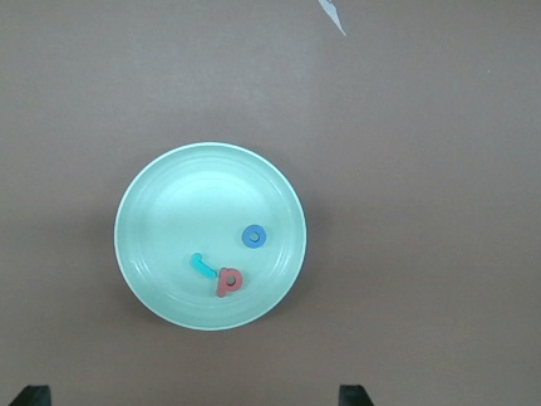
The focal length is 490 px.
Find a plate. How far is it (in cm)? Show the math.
Position in the image: (211, 230)
Endpoints: (114, 236), (305, 236)
Size in the image = 305 - 114 = 191 px
True size ≈ 19.7 cm
Distance from the camera = focal length · true size / size in the image = 490 · 19.7 / 191 = 50.5 cm
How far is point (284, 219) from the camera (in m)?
0.519
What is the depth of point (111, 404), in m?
0.553
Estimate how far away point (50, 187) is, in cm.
51.4
